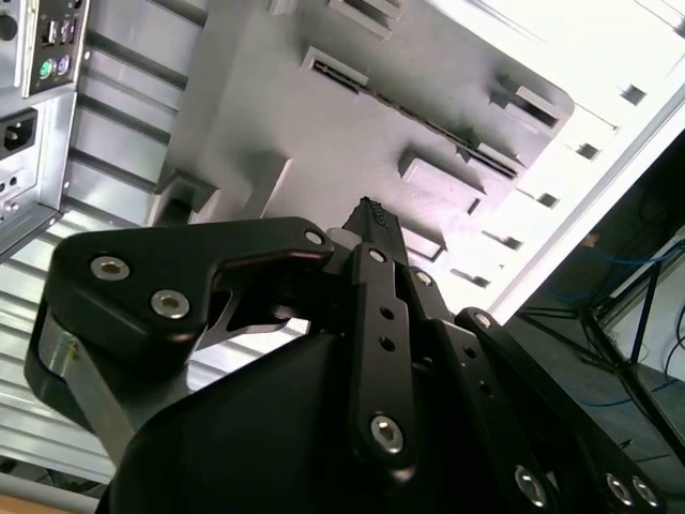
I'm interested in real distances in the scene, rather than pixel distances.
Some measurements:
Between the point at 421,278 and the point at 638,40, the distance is 0.223 metres.
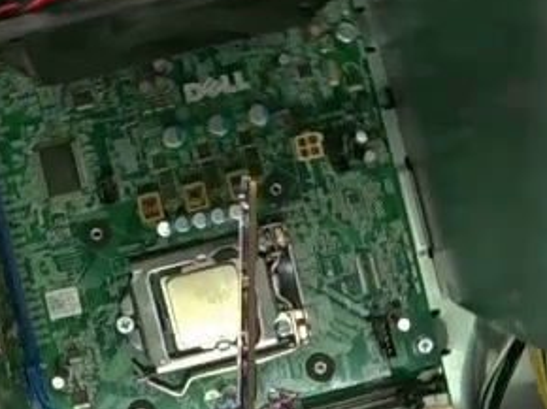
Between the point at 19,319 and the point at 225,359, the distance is 0.083 metres.
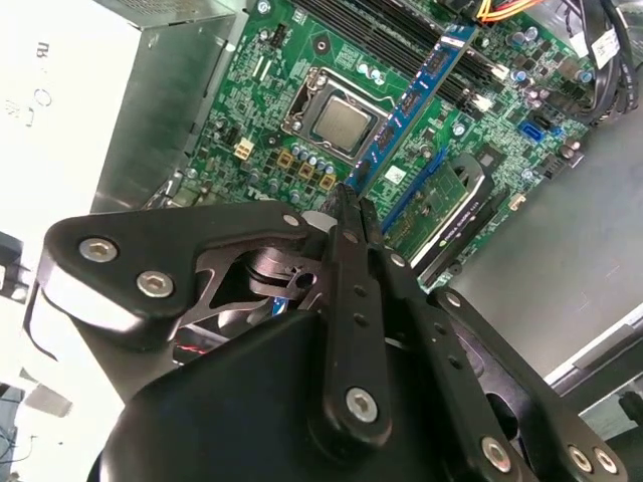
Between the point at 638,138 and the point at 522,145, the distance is 0.067 metres.
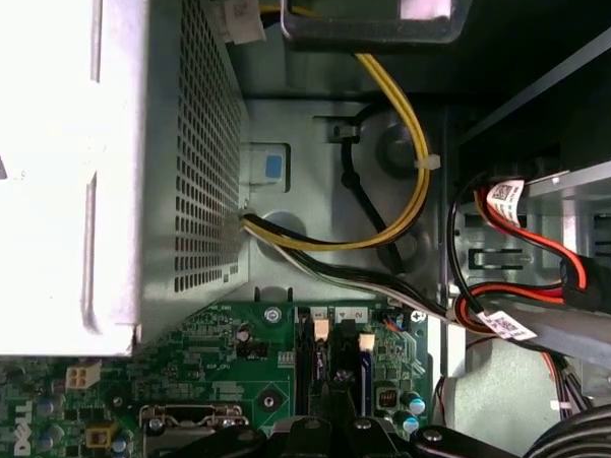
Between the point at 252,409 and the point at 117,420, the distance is 0.067 metres.
